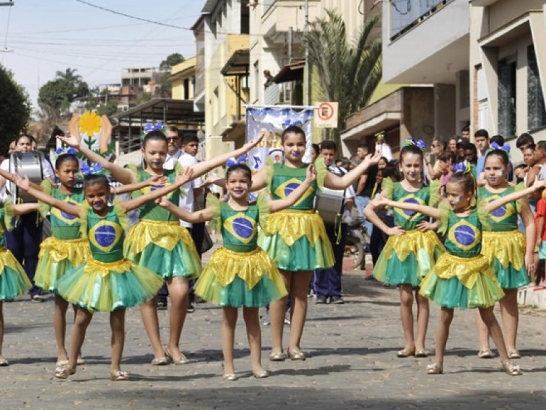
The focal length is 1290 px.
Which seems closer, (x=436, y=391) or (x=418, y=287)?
(x=436, y=391)

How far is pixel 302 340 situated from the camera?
12.4m

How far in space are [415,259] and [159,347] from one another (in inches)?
93.6

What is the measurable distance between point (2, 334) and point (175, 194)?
6.14 ft

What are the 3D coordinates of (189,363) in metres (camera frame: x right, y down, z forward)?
(-0.69, 1.32, 10.67)

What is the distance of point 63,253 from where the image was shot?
11.0 meters

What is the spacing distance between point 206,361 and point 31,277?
6.43 m

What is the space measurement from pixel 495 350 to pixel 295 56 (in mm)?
42481

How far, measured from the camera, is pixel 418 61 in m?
30.6

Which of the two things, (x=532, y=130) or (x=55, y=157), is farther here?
(x=532, y=130)

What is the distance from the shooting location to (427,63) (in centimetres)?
3082

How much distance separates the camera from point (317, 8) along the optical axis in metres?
49.2

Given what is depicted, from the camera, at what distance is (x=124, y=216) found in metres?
9.89

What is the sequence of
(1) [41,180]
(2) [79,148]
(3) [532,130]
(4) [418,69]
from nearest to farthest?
(2) [79,148], (1) [41,180], (3) [532,130], (4) [418,69]

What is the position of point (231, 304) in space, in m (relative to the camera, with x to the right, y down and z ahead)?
(-0.32, 0.75, 9.80)

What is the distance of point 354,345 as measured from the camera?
1206 centimetres

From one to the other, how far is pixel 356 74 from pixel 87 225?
32287 mm

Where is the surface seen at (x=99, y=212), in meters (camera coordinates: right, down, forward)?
(-1.34, 0.06, 9.86)

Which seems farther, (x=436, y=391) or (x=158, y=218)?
(x=158, y=218)

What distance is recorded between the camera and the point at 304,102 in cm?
4455

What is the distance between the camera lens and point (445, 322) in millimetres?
10136

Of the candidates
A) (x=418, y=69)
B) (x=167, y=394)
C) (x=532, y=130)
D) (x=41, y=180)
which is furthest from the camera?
(x=418, y=69)

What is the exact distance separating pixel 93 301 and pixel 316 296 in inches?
309
